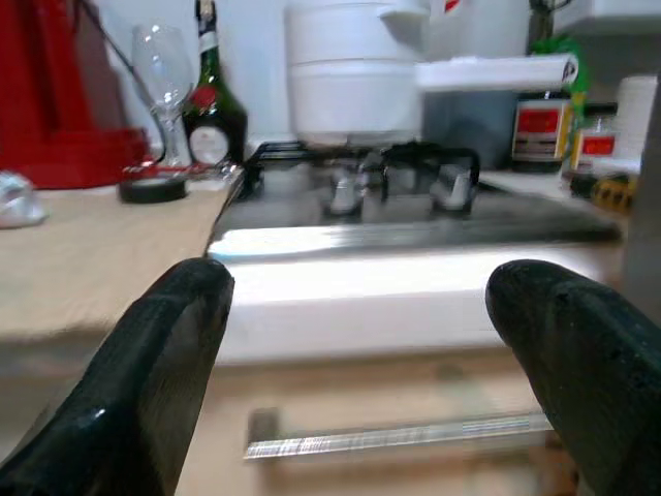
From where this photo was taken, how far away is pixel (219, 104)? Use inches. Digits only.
22.5
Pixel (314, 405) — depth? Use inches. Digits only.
9.4
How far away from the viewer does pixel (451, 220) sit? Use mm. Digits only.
286
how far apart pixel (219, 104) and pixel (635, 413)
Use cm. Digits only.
58.8
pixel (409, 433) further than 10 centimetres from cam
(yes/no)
yes
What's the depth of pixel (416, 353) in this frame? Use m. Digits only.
0.224
